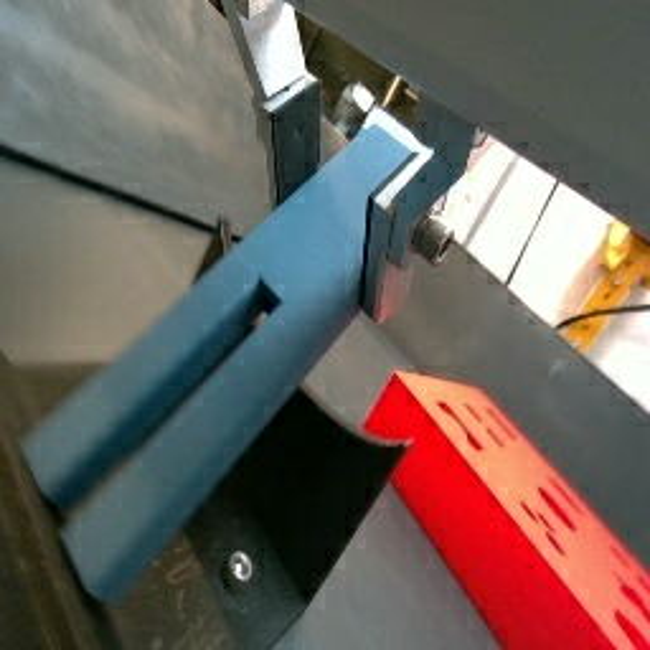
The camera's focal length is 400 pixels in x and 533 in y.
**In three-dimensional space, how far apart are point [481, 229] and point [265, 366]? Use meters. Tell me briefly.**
My estimate is 0.564 metres.

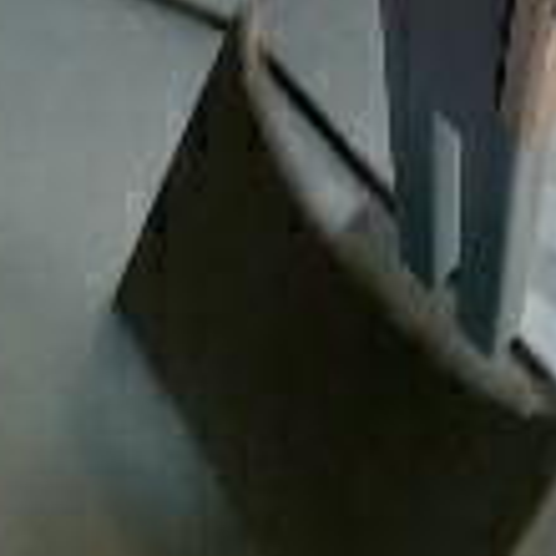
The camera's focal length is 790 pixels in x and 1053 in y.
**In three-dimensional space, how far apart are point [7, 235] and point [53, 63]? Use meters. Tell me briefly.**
My estimate is 0.112 metres.

